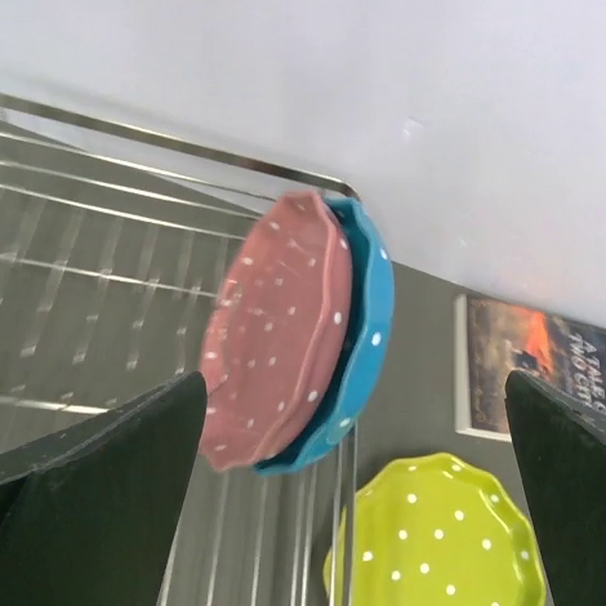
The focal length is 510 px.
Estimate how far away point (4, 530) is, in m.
0.065
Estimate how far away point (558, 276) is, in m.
0.521
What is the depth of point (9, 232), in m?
0.414
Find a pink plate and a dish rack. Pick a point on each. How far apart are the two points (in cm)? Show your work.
Pink plate: at (277, 328), depth ~ 35.0 cm
Dish rack: at (93, 252), depth ~ 43.1 cm
Gap in the image plane ~ 18.4 cm
Depth gap = 43.1 - 35.0 = 8.1 cm
Straight-line distance = sqrt(gap in the image plane**2 + depth gap**2) = sqrt(18.4**2 + 8.1**2) = 20.1 cm
